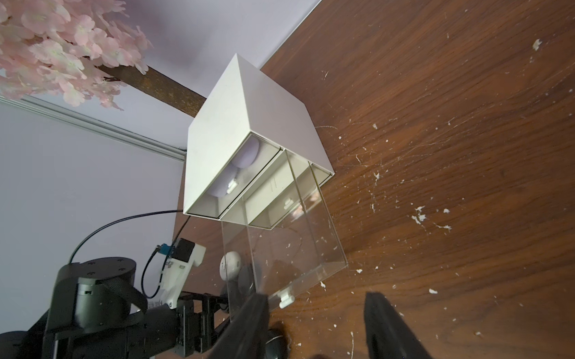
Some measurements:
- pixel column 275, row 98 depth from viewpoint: 352mm
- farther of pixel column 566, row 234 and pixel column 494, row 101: pixel column 494, row 101
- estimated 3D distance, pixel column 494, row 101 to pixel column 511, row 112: 19mm
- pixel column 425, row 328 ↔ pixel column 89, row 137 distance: 999mm
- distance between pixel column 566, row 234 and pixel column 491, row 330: 87mm
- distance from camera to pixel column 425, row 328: 204mm
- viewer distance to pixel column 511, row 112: 195mm
